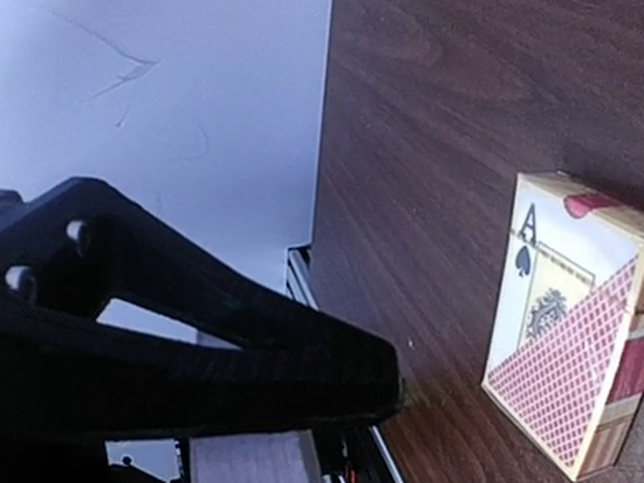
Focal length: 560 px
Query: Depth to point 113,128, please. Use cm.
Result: Roughly 48.1 centimeters
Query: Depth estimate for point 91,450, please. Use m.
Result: Roughly 0.139 meters
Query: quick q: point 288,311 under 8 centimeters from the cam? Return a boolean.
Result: False
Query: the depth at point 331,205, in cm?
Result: Roughly 46.3 centimeters
